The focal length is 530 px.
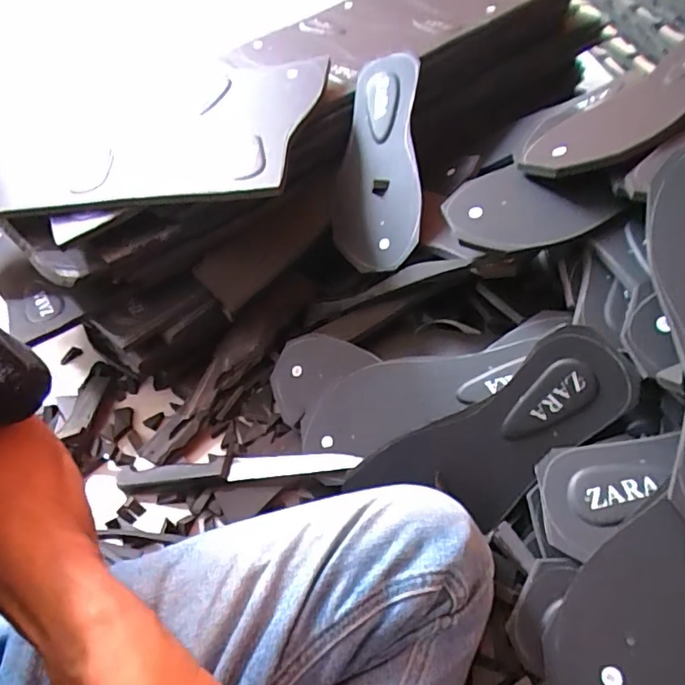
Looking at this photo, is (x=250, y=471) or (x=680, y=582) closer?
(x=680, y=582)

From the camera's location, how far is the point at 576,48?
770mm

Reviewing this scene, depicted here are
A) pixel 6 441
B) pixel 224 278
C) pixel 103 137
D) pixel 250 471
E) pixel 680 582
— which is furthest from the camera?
pixel 103 137

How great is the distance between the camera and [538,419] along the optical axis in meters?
0.41

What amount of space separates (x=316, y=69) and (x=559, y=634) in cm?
56.9

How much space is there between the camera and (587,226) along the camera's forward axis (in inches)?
17.29

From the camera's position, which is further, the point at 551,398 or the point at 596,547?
the point at 551,398

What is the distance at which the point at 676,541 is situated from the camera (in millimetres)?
324

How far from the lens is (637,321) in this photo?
38.2 cm

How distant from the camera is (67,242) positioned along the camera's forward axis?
50.5 cm

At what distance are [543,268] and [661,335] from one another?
0.489 ft

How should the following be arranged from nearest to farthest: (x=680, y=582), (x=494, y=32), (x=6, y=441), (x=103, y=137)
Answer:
(x=6, y=441), (x=680, y=582), (x=494, y=32), (x=103, y=137)

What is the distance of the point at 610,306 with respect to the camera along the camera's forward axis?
0.42 m

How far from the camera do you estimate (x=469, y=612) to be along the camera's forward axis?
337 mm

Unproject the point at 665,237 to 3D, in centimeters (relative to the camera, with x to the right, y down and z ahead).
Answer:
(22.0, -7.2, 36.4)

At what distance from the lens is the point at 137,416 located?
594 mm

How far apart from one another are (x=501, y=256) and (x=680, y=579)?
0.27 m

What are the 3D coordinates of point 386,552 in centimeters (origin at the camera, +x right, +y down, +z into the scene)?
(2.7, 13.2, 33.6)

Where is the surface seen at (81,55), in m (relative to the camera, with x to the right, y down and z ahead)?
(-0.349, -0.383, 0.714)

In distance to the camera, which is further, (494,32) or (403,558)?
(494,32)

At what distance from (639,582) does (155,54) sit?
0.65 metres

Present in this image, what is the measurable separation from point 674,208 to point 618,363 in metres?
0.11

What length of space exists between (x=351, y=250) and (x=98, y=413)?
1.096 ft
